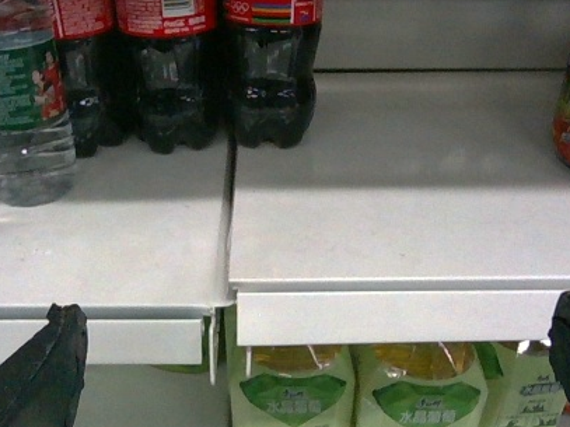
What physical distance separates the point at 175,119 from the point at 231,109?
46mm

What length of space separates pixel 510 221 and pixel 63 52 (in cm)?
33.9

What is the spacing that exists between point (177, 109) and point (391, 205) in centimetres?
18.4

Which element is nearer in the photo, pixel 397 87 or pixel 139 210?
pixel 139 210

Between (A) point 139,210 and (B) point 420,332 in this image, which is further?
(A) point 139,210

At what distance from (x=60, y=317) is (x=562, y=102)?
43.0cm

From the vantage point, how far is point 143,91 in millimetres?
435

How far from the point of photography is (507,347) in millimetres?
423

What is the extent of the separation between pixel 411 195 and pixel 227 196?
0.435 feet

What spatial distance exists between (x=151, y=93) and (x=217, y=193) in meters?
0.097

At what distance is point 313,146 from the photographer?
18.43 inches

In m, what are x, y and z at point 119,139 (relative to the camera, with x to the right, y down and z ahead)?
(-0.141, -0.063, 0.470)

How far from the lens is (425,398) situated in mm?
412

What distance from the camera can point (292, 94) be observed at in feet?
1.440

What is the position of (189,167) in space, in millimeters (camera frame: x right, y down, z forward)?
(-77, -37, 448)

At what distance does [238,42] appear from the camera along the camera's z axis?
0.416 meters

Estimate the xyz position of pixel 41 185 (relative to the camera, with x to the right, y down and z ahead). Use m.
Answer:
(-0.172, -0.020, 0.388)

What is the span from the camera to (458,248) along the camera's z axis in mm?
347

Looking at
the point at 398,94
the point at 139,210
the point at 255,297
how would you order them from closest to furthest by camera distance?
the point at 255,297 → the point at 139,210 → the point at 398,94

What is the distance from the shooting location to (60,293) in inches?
12.60

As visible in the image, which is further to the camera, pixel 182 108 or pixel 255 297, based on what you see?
pixel 182 108

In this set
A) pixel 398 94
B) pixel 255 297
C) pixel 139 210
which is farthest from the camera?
pixel 398 94

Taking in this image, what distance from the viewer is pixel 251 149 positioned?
1.515 feet
